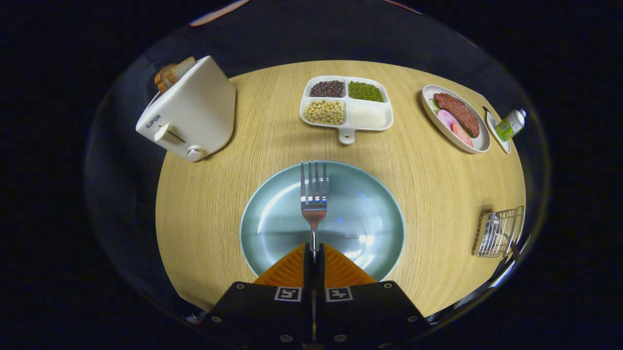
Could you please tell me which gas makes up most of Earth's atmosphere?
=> Nitrogen
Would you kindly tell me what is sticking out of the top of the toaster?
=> Something brown that looks like bread
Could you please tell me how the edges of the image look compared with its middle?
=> Very dark, almost black
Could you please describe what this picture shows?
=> A gripper holds a fork over a blue-green plate on a light wooden table, with a white toaster, a divided dish of beans and grains, a plate of food and a small wire basket around it.
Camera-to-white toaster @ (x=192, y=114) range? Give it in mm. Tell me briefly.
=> Somewhere near 151 millimetres.
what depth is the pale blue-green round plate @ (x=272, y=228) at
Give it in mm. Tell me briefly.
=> Around 204 millimetres.
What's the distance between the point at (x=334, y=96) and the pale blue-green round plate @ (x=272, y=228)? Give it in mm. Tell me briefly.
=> 282 millimetres
